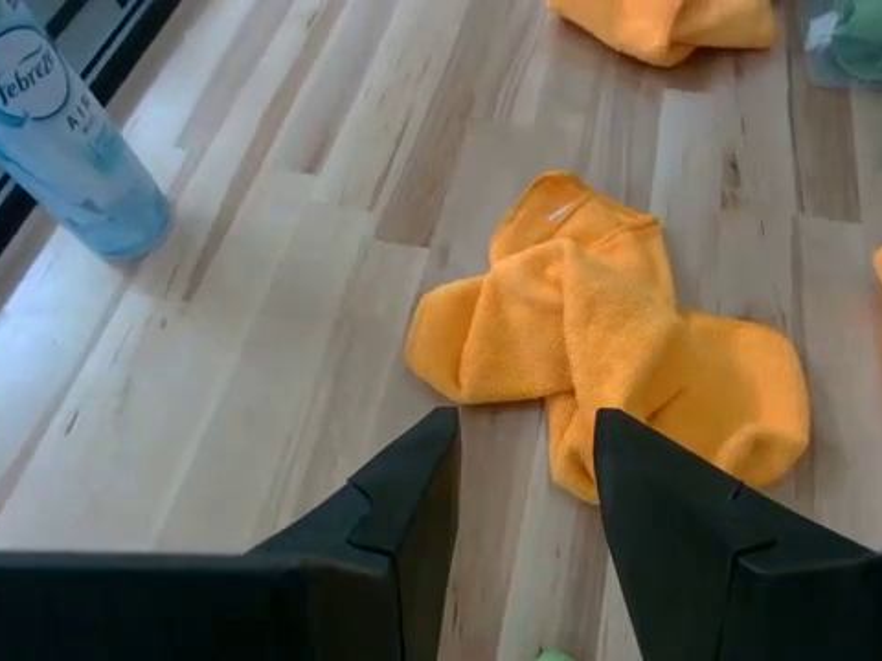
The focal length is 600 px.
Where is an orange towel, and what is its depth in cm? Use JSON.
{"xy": [629, 28], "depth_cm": 43.6}
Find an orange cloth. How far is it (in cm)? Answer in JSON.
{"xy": [563, 329], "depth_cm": 31.3}
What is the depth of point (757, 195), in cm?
38.9
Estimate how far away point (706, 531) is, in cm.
6.5
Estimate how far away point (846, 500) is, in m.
0.299
